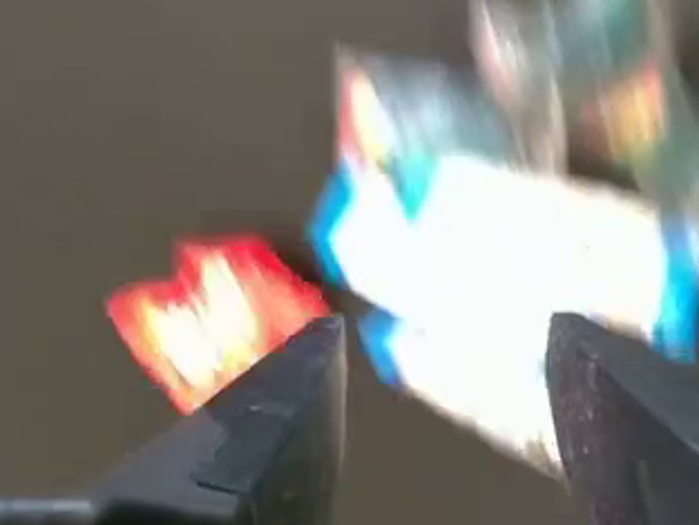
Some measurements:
**Question:** How do the surface at (590,16) and the surface at (380,3) compare, which is closer to the camera? Tell me briefly.
**Answer:** Should be the surface at (590,16).

**Question:** how about the surface at (666,441), is it farther than 0.12 meters from the camera
**Answer:** No.

**Question:** Is the surface at (579,262) at less than 0.42 meters from the camera?
**Answer:** Yes.

